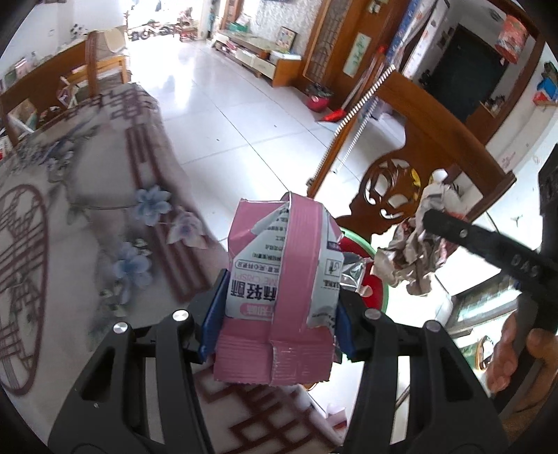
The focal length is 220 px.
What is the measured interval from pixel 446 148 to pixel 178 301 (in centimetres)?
53.9

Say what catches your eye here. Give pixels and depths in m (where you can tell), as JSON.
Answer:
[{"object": "bin", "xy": [366, 244], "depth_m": 0.382}, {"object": "grey patterned cloth", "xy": [87, 216]}, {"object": "wad", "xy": [415, 251], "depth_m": 0.143}, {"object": "torn pink snack wrapper", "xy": [279, 292], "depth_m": 0.088}]

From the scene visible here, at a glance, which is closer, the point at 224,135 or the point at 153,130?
the point at 153,130

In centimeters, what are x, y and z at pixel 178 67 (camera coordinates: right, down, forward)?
(-134.7, -205.5, 214.2)

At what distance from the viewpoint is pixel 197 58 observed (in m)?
2.398

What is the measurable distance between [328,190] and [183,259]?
1.289m

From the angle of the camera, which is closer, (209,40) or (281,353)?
(281,353)

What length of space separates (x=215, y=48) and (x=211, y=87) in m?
1.858

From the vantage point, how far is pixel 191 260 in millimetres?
229

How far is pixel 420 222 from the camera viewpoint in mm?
144

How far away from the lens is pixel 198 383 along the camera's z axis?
0.157 meters

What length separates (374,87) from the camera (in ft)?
1.189

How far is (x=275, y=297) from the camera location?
0.292 ft

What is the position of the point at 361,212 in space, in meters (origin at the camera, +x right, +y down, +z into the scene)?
(0.227, -0.019, 0.552)

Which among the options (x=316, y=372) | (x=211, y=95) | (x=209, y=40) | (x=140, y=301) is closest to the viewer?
(x=316, y=372)

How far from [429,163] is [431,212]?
348 mm

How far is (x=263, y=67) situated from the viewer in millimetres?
2062

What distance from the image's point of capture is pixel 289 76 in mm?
2085
